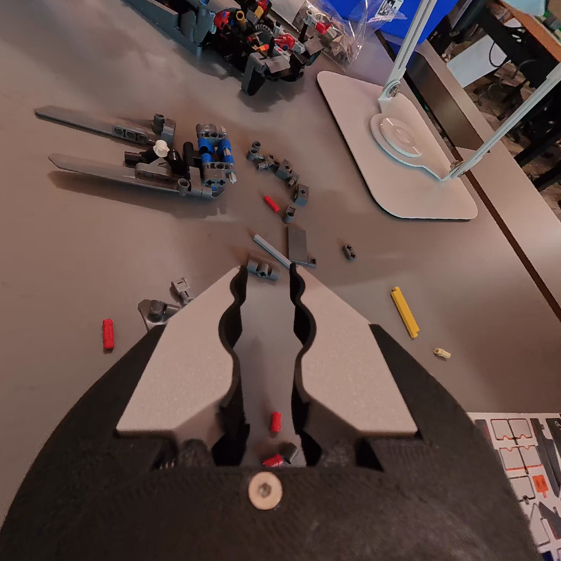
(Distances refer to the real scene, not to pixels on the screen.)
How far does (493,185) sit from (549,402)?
11.90 inches

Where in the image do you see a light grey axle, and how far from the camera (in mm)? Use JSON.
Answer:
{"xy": [270, 250], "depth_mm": 209}

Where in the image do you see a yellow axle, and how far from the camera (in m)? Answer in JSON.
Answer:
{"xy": [404, 312], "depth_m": 0.231}

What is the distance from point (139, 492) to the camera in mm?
46

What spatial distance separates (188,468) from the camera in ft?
0.163

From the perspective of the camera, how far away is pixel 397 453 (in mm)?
58

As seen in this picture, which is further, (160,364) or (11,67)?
(11,67)

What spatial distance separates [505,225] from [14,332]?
1.625 feet

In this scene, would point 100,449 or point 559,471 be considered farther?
point 559,471

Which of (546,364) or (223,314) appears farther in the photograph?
(546,364)

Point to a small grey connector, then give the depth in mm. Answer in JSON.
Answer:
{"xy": [262, 269], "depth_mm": 193}

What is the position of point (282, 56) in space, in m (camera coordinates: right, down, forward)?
(0.000, -0.217, 0.288)

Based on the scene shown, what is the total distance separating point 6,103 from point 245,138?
16.7 centimetres

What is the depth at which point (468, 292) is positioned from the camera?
0.284m

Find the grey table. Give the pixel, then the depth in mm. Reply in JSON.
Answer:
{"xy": [41, 286], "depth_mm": 141}

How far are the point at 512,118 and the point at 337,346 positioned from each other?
0.313 metres

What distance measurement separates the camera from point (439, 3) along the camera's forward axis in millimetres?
527

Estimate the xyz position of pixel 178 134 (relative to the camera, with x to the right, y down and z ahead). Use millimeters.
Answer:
(-83, -116, 230)

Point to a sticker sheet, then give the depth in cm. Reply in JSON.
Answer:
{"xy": [551, 498], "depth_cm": 20.5}

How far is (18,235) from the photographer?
149mm

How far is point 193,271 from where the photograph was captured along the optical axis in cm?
18.0

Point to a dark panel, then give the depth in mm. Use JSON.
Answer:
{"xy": [298, 246], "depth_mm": 222}

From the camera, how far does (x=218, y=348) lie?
82mm
